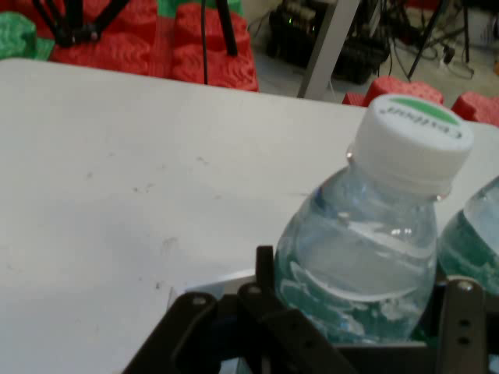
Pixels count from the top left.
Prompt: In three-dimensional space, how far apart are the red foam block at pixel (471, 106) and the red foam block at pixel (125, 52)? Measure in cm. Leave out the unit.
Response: 53.0

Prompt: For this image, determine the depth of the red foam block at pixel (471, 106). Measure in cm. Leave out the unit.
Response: 74.8

